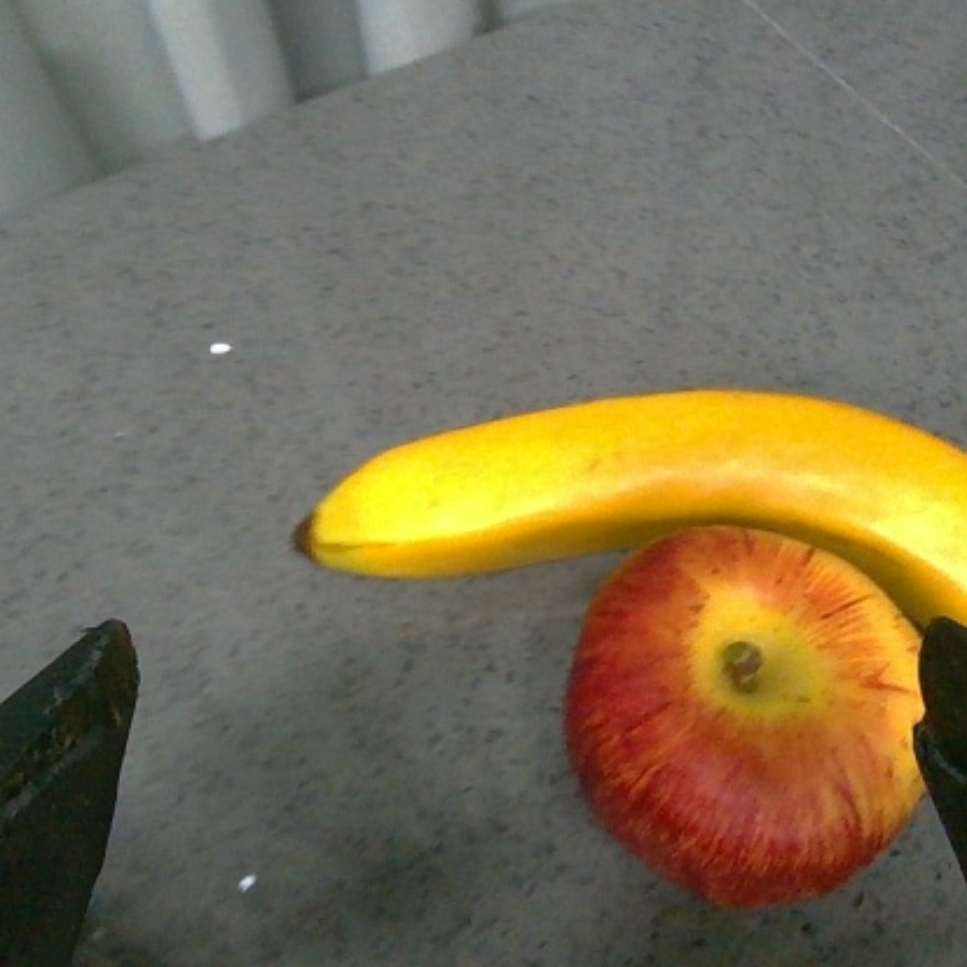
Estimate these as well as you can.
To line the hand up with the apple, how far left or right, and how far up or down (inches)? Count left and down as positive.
[-1.9, 2.1]

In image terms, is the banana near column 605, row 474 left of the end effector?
no

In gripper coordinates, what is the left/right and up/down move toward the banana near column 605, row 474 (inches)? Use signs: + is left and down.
[-1.3, 1.9]

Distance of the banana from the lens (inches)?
8.8

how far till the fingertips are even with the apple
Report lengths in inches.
1.6

